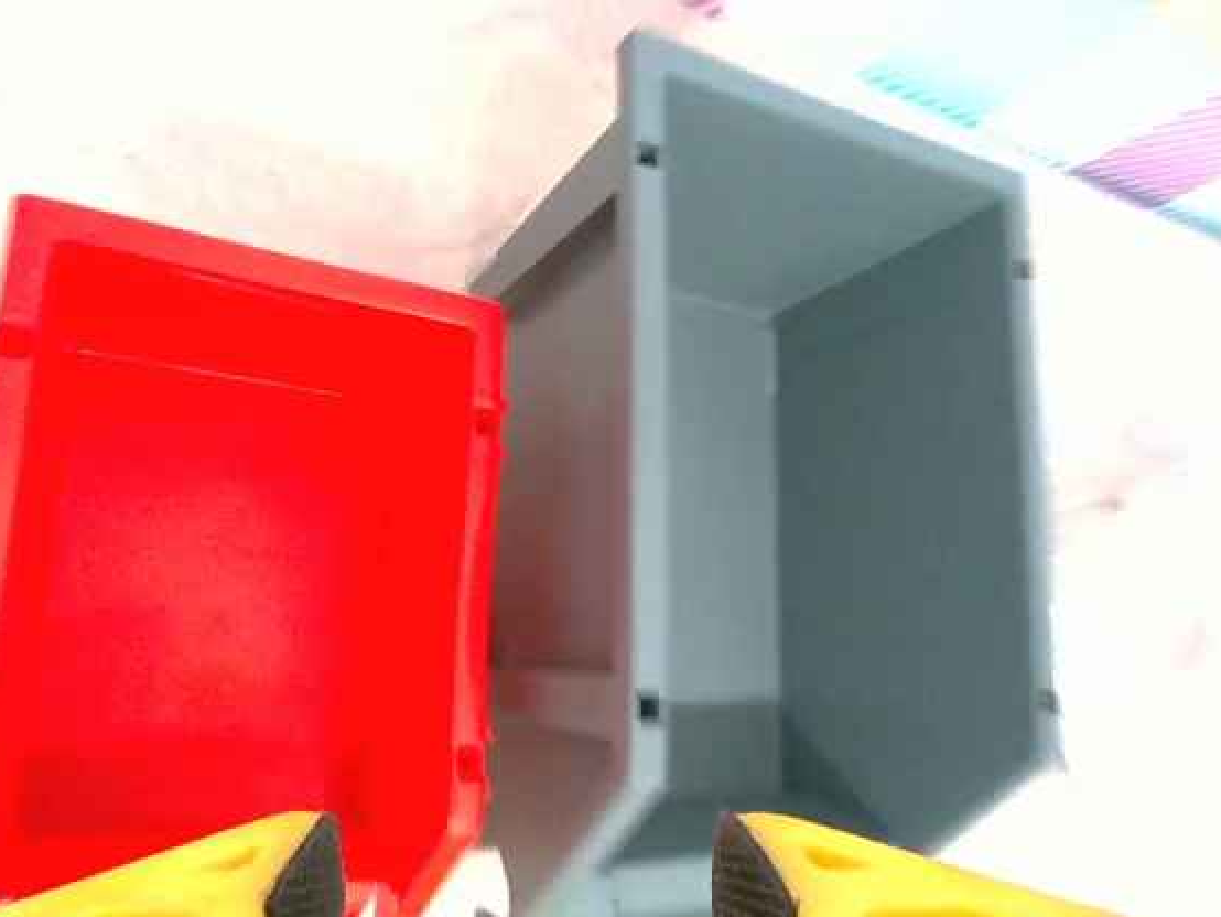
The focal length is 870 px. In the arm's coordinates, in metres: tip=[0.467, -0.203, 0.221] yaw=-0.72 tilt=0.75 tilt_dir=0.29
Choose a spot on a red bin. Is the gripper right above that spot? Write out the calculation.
Red bin: pixel (208, 574)
Going straight down, the gripper lands at: (243, 743)
Gap right in the image: about -0.013 m
Gap up in the image: about 0.053 m
Image right, in the arm's axes = (cos(yaw), sin(yaw)) = (cos(-0.72), sin(-0.72)) = (0.752, -0.659)
Image up, in the arm's axes = (-sin(yaw), cos(yaw)) = (0.659, 0.752)
Move = gap right * image right + gap up * image up = -0.013 * (0.752, -0.659) + 0.053 * (0.659, 0.752) = (0.025, 0.048) m
Goal = tip + move = (0.467, -0.203) + (0.025, 0.048) = (0.492, -0.155) m
Distance to move = sqrt(0.025^2 + 0.048^2) = 0.054 m
Lined up (within 0.02 m)? 0.054 >= 0.02, so no
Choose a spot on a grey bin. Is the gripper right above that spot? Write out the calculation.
Grey bin: pixel (823, 488)
Going straight down, the gripper lands at: (243, 743)
Gap right in the image: about 0.213 m
Gap up in the image: about 0.092 m
Image right, in the arm's axes = (cos(yaw), sin(yaw)) = (cos(-0.72), sin(-0.72)) = (0.752, -0.659)
Image up, in the arm's axes = (-sin(yaw), cos(yaw)) = (0.659, 0.752)
Move = gap right * image right + gap up * image up = 0.213 * (0.752, -0.659) + 0.092 * (0.659, 0.752) = (0.221, -0.071) m
Goal = tip + move = (0.467, -0.203) + (0.221, -0.071) = (0.688, -0.274) m
Distance to move = sqrt(0.221^2 + (-0.071)^2) = 0.232 m
Lined up (within 0.02 m)? 0.232 >= 0.02, so no
